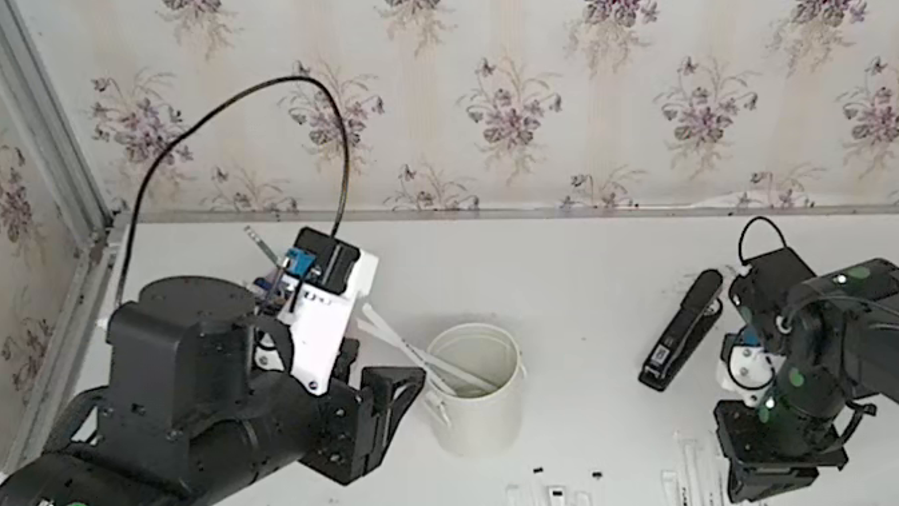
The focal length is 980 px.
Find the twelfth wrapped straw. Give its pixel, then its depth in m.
(509, 490), 0.986 m
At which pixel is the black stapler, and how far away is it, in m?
(692, 322), 1.087 m
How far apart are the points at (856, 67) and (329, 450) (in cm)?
81.6
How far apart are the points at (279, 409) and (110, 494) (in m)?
0.12
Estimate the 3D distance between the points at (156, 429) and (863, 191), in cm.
102.4
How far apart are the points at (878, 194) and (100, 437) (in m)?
1.05
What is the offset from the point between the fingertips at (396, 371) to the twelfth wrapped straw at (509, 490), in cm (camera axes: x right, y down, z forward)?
7.3, 14.1, 30.5
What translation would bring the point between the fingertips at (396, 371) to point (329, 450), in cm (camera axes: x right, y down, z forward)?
-2.9, 4.2, -8.8
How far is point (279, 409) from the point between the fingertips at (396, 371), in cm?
13.1
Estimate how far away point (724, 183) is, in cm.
125.2
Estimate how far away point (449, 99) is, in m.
1.15
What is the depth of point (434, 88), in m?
1.14
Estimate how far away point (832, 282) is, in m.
0.68
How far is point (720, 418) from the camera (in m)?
0.81
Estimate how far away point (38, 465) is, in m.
0.47
